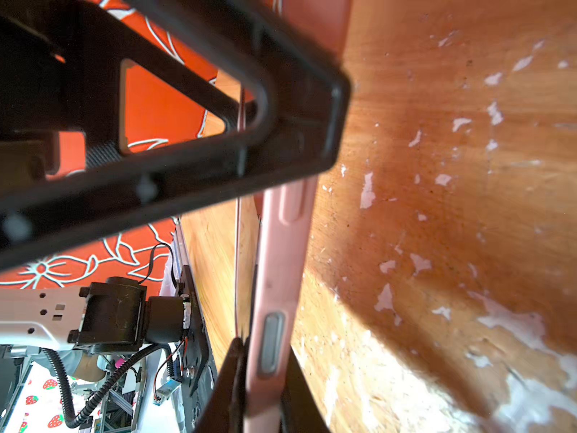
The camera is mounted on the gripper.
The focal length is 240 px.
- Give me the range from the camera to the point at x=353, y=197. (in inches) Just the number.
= 6.0
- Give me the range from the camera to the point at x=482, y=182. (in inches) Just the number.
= 4.0
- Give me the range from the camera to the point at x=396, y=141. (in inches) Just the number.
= 5.3
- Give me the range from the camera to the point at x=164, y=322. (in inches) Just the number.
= 13.1
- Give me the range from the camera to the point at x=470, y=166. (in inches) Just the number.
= 4.2
